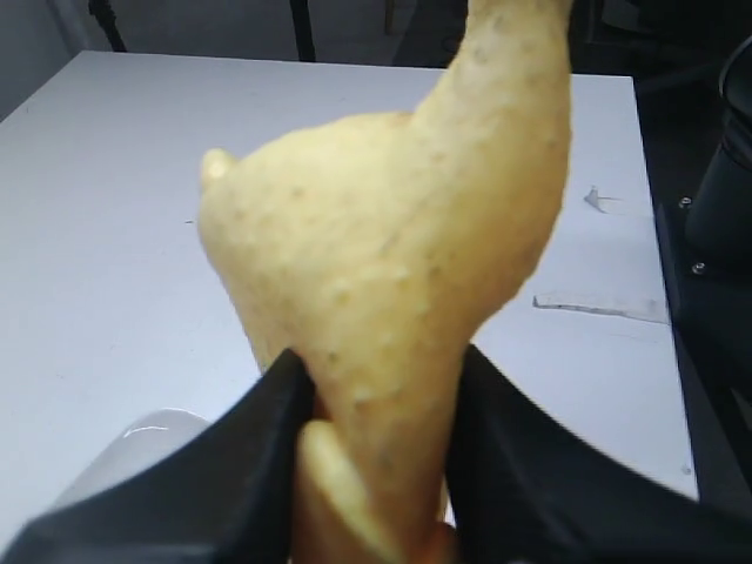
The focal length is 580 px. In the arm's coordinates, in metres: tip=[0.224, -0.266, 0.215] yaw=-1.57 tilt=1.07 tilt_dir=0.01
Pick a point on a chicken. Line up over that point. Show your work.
Chicken: pixel (398, 259)
Where the gripper would land: (381, 410)
Gap right in the picture ~ 0.004 m
Gap up in the picture ~ 0.007 m
Picture right, in the arm's axes = (cos(yaw), sin(yaw)) = (cos(-1.57), sin(-1.57)) = (0.001, -1.000)
Picture up, in the arm's axes = (-sin(yaw), cos(yaw)) = (1.000, 0.001)
Move = gap right * picture right + gap up * picture up = 0.004 * (0.001, -1.000) + 0.007 * (1.000, 0.001) = (0.007, -0.004) m
Goal = tip + move = (0.224, -0.266) + (0.007, -0.004) = (0.231, -0.270) m
Length of the move = sqrt(0.007**2 + (-0.004)**2) = 0.008 m
Lined up to begin with (within 0.02 m)? 0.008 < 0.02, so yes
